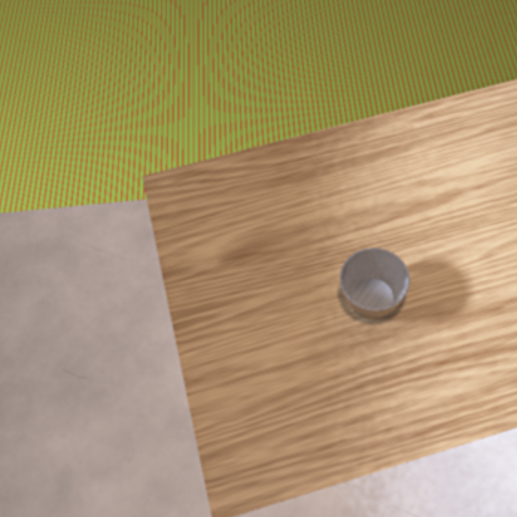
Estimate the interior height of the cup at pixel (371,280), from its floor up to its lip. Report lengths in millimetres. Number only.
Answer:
46
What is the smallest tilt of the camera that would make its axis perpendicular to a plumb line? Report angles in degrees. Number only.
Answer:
61
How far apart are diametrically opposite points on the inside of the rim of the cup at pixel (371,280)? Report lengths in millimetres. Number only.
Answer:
66
